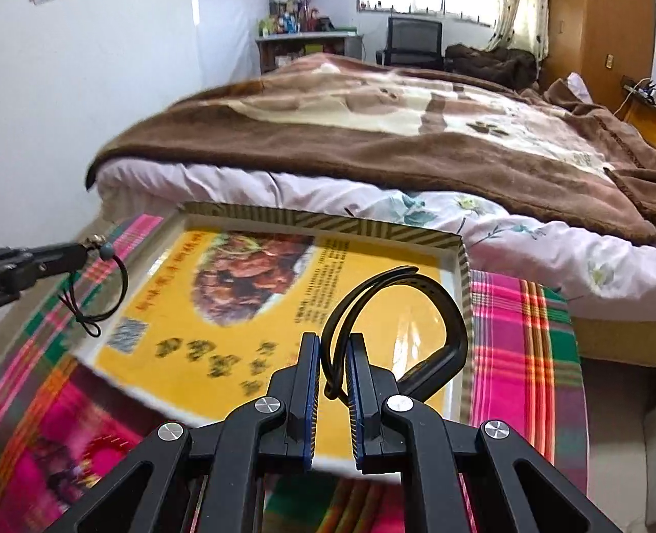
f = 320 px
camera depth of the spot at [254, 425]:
6.7 centimetres
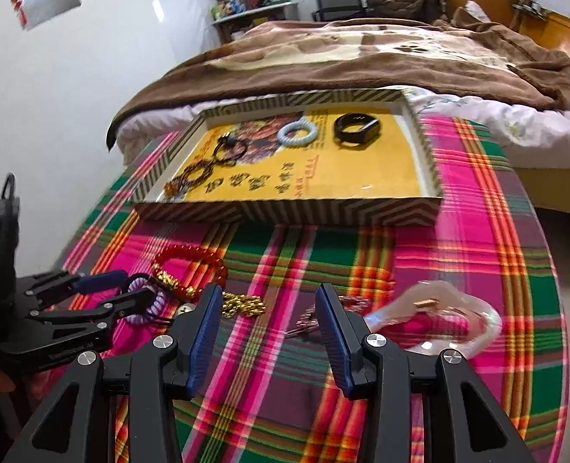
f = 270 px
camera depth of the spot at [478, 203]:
20.8 centimetres
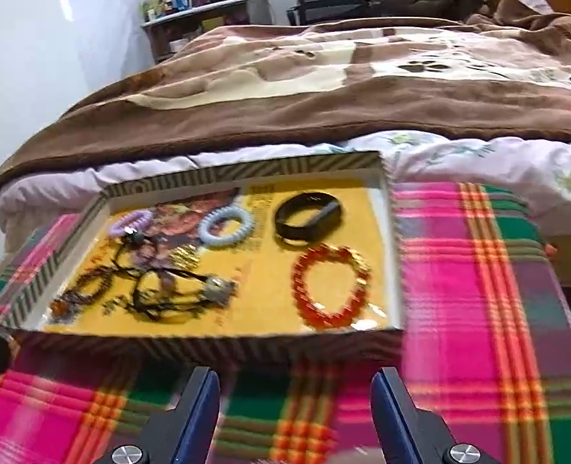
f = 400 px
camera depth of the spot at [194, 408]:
9.1 centimetres
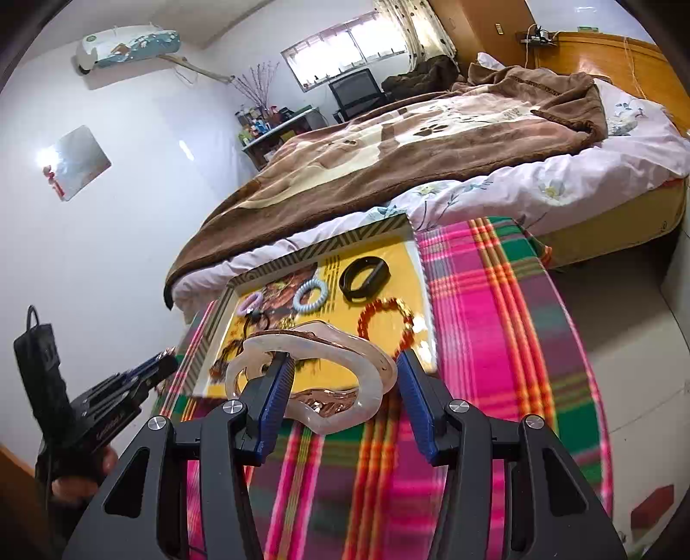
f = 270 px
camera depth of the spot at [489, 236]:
28.7 centimetres
